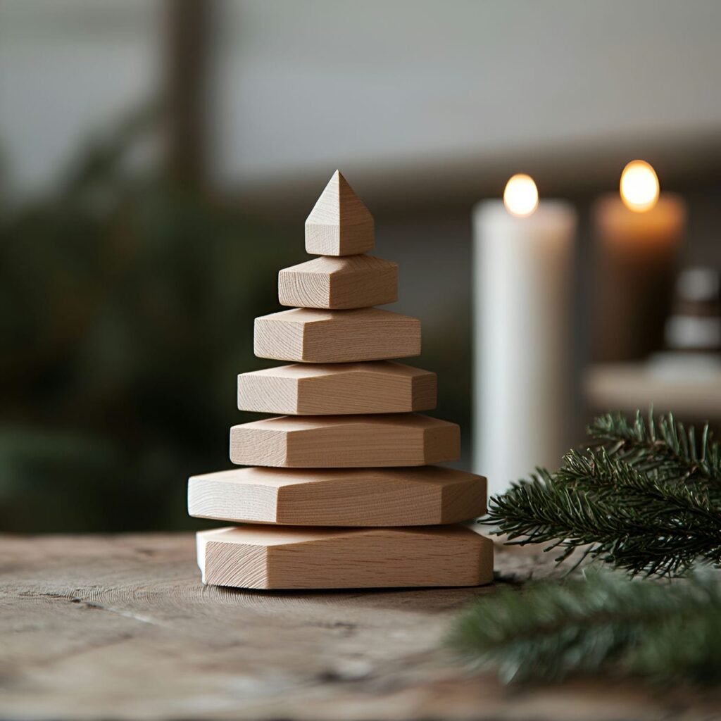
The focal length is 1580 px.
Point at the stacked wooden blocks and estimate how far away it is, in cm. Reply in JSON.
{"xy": [341, 437], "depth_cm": 60.9}
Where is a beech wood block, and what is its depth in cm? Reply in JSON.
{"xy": [343, 556], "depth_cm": 60.1}
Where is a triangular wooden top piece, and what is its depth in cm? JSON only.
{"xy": [339, 221], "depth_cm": 61.3}
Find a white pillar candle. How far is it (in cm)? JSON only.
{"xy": [522, 334], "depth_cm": 85.1}
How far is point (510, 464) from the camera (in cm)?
82.9
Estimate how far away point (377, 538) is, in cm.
60.2
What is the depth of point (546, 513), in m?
0.603
